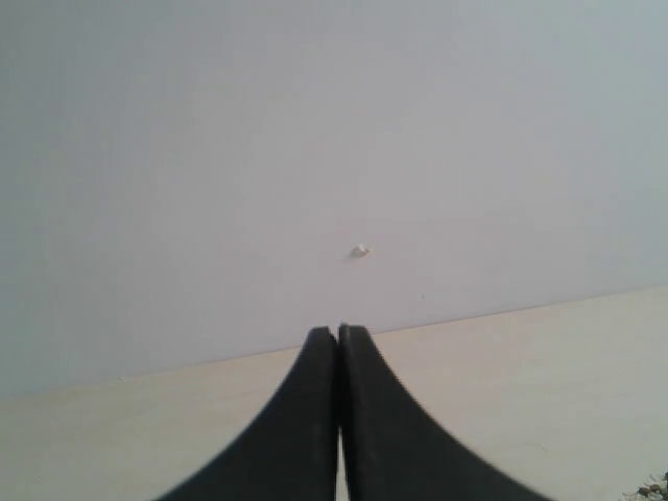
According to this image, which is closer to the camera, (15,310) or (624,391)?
(624,391)

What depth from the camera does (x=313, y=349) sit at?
104mm

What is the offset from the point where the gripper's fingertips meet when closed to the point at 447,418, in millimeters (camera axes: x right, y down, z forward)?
(117, 164, 412)

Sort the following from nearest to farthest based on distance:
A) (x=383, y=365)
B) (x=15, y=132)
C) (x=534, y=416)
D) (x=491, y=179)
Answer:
(x=383, y=365)
(x=534, y=416)
(x=15, y=132)
(x=491, y=179)

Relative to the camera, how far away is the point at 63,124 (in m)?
0.615

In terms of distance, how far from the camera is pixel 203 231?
67.5 centimetres

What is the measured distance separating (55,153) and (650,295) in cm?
84.8

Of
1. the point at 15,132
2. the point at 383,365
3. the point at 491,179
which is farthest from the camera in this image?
the point at 491,179

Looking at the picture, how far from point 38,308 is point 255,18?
17.66 inches

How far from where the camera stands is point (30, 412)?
611mm

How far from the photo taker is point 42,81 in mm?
601

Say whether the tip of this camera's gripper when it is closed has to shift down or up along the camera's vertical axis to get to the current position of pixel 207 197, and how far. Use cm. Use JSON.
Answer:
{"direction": "up", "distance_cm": 7.0}

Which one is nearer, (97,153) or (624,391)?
(624,391)

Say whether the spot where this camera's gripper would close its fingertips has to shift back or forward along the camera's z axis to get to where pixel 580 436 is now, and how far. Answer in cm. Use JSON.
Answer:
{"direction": "forward", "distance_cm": 36.3}

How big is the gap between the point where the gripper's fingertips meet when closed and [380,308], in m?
0.636

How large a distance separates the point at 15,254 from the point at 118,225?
0.122m

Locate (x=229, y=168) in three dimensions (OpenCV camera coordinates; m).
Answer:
(-0.133, -0.076, 0.663)

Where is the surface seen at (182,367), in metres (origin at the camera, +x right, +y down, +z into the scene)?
(-0.203, 0.190, 0.699)

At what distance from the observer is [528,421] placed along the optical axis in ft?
1.683

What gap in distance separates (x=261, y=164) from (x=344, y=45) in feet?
0.608

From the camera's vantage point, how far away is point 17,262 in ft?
2.074

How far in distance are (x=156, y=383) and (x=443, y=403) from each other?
363 mm

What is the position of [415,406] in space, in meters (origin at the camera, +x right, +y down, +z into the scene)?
(0.013, 0.028, 0.081)

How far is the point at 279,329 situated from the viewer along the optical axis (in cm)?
72.4

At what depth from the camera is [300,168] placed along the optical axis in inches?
26.79

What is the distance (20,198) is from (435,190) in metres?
0.528
